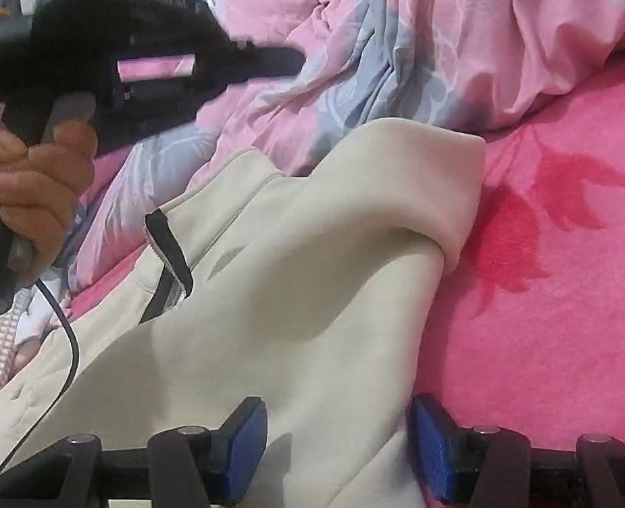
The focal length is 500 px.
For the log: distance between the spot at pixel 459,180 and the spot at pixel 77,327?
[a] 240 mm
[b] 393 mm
b
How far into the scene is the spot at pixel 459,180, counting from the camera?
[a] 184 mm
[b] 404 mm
a
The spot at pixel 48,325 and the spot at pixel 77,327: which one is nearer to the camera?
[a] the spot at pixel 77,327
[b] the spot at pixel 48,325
a
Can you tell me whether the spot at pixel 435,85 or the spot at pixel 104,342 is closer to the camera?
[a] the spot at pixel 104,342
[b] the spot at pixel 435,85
b
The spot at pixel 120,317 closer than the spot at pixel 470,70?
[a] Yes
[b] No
b
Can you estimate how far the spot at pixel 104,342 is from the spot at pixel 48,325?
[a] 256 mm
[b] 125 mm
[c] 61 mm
a
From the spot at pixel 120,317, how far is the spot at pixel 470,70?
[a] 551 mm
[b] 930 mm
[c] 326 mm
c
